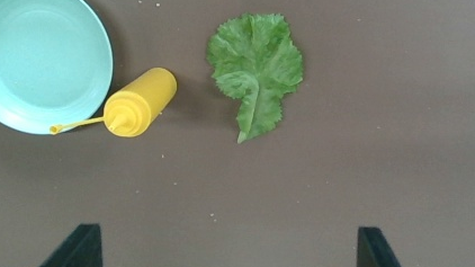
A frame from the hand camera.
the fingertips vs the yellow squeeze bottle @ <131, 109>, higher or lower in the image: lower
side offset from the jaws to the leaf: right by 0.3 cm
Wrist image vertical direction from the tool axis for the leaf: up
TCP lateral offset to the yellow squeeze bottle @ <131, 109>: left by 11.4 cm
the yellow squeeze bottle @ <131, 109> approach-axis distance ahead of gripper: 25.8 cm
